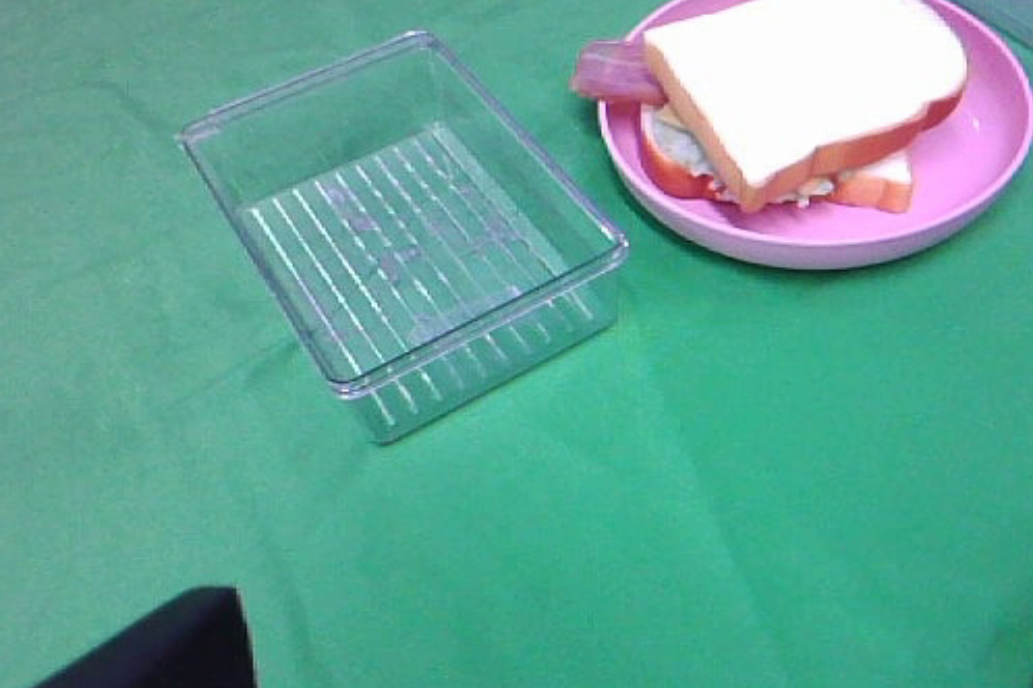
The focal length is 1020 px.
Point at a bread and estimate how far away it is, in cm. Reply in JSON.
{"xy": [797, 86], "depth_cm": 47.8}
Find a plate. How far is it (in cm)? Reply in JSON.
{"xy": [967, 158], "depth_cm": 50.5}
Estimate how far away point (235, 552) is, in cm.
39.8
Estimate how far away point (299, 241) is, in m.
0.50
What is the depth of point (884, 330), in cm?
45.1
